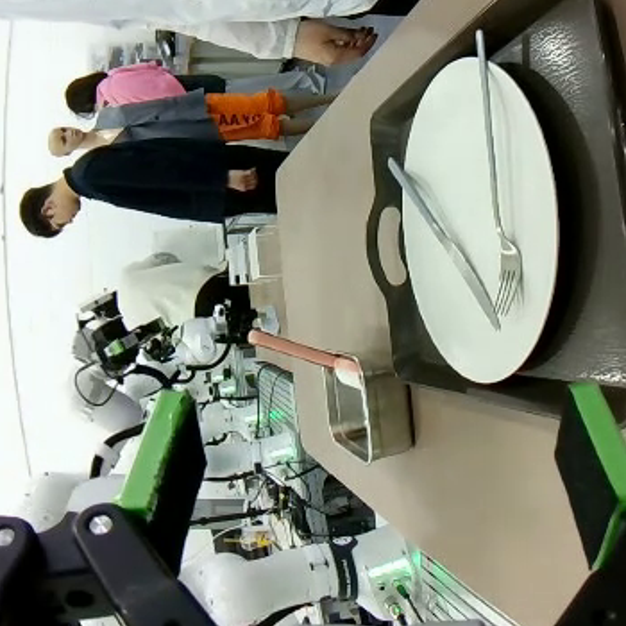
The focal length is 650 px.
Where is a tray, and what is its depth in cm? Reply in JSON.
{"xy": [546, 25], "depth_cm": 42.6}
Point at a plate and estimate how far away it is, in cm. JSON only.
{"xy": [448, 163], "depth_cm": 55.3}
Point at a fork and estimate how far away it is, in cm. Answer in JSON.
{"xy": [510, 256], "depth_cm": 46.9}
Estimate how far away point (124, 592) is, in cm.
8.2
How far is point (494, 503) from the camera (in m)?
0.54
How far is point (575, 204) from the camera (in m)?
0.41
